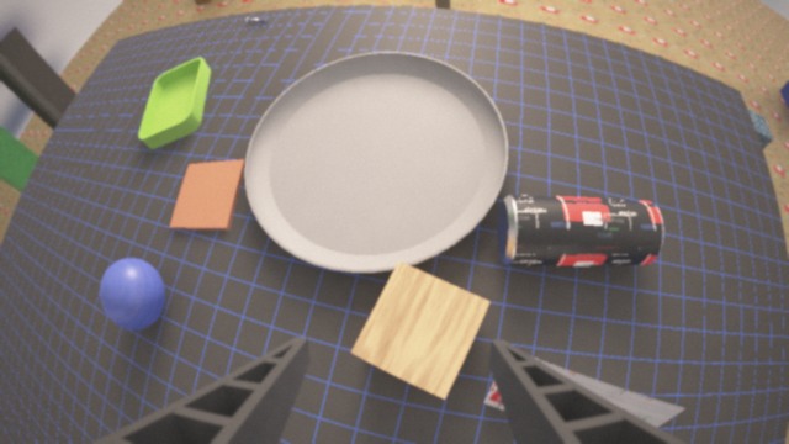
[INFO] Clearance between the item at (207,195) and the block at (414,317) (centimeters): 17 centimeters
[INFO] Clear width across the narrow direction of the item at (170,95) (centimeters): 8 centimeters
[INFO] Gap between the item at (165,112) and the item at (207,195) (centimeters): 6 centimeters
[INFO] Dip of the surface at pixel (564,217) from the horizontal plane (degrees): 0°
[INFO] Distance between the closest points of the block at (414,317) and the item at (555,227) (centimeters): 4 centimeters
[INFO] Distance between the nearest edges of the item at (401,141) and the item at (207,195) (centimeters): 2 centimeters
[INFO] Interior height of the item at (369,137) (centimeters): 2 centimeters
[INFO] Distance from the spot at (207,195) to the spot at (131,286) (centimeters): 12 centimeters
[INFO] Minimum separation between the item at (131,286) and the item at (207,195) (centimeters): 5 centimeters
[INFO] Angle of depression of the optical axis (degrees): 66°
